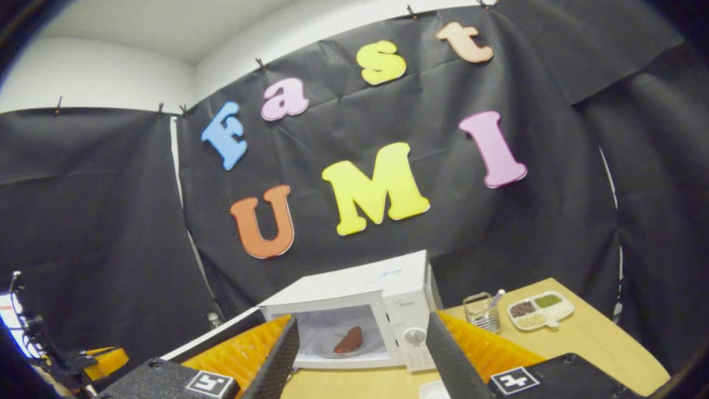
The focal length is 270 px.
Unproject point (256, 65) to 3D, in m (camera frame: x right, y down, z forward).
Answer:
(-0.601, -0.959, 1.356)

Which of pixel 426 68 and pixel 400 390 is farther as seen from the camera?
pixel 426 68

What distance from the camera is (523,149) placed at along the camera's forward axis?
0.77 m

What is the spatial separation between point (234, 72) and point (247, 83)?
0.53m

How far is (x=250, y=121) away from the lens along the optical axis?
1088 millimetres

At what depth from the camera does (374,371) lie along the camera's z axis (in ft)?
1.65

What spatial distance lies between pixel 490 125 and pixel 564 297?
2.228 ft

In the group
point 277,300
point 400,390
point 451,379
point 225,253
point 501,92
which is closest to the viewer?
point 451,379

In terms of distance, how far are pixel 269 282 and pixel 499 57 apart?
4.589 ft

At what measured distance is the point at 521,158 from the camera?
0.77 meters

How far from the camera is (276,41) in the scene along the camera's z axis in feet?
4.49

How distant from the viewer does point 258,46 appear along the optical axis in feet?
4.67

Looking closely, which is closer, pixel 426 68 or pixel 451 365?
pixel 451 365

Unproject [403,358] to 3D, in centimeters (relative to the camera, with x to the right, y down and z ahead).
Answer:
(10.4, 37.4, 44.6)

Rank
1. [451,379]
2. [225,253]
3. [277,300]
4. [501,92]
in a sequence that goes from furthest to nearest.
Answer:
[225,253] → [501,92] → [277,300] → [451,379]

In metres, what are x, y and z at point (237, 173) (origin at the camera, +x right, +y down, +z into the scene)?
(-0.513, -0.137, 1.066)

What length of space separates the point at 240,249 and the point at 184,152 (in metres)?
0.66

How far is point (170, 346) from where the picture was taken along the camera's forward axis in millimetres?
765

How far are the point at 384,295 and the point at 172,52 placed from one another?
256.8 centimetres

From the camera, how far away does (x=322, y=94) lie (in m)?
1.03

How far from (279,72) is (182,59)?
1.51 meters

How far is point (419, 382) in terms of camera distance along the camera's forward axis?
411 millimetres

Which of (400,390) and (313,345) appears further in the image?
(313,345)
